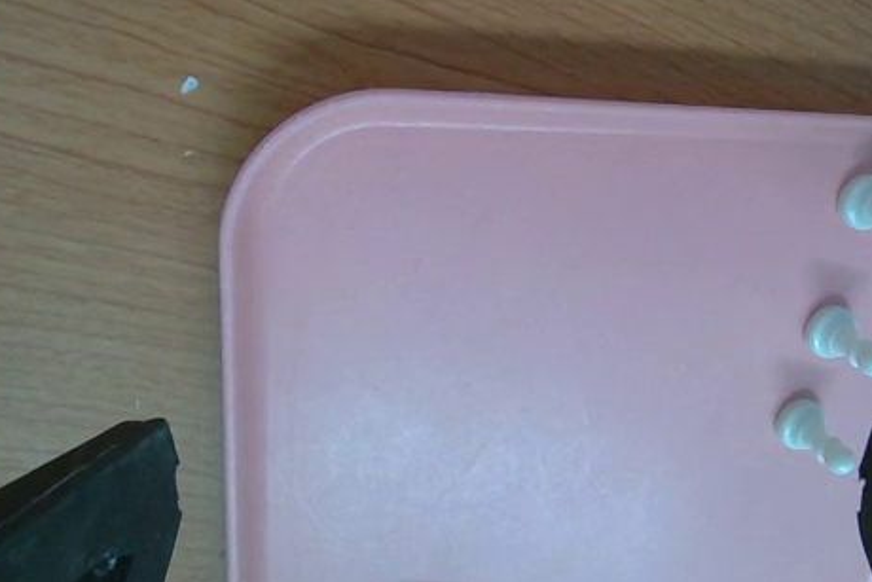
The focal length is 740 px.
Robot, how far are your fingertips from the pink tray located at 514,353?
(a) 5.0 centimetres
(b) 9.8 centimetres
(b) 9.8 centimetres

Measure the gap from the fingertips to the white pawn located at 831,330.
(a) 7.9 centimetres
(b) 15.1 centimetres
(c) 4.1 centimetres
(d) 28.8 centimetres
(b) 15.1 centimetres

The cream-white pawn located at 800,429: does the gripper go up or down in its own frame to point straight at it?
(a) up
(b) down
(b) down

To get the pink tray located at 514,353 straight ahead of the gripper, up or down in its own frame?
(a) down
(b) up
(a) down

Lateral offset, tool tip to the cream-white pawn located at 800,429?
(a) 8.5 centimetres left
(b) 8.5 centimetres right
(b) 8.5 centimetres right

